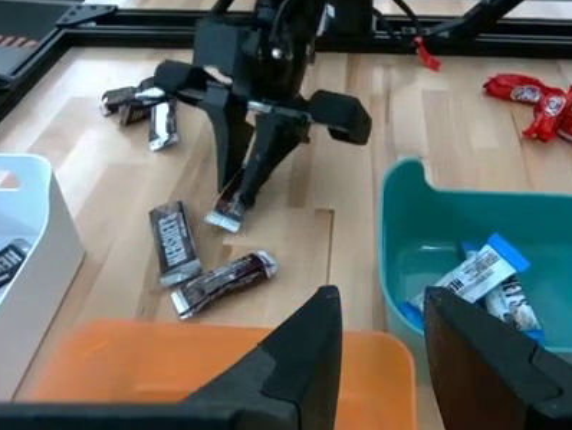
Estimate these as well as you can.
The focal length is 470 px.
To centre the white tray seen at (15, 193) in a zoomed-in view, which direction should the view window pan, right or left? Left
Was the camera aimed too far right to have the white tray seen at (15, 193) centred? Yes
